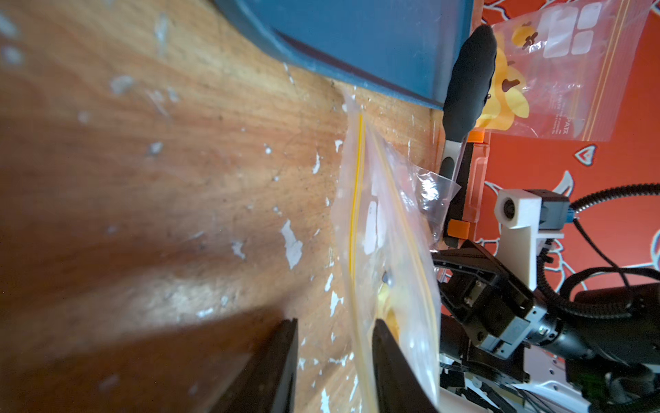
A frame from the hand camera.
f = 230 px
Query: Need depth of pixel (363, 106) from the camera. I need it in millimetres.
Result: 124 millimetres
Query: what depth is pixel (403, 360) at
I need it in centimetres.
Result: 7.2 centimetres
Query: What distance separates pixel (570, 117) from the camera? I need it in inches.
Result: 14.1 inches
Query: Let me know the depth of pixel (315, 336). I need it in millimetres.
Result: 116 millimetres
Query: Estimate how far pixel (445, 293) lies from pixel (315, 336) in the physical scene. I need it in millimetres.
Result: 199 millimetres
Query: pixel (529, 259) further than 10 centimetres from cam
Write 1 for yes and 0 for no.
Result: 1
